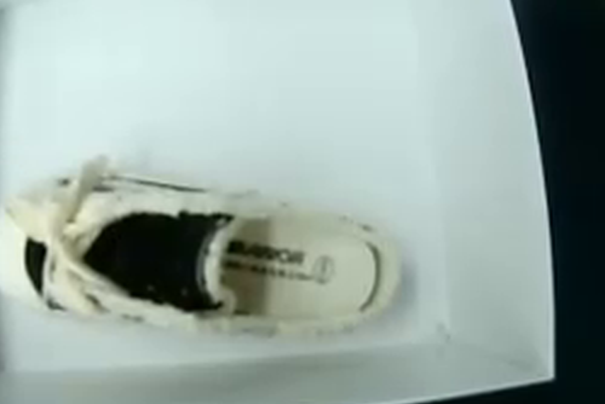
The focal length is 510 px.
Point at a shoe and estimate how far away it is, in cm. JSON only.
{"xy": [102, 243], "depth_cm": 28.2}
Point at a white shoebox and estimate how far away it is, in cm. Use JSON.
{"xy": [269, 18], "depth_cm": 34.0}
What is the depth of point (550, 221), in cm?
34.6
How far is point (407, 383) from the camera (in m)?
0.239
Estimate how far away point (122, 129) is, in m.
0.339
